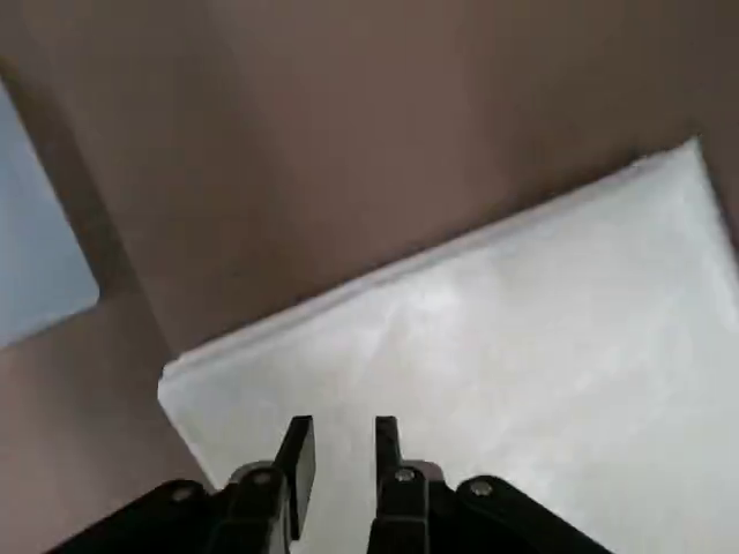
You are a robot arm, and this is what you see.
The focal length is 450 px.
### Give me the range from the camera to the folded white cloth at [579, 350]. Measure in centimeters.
24.2

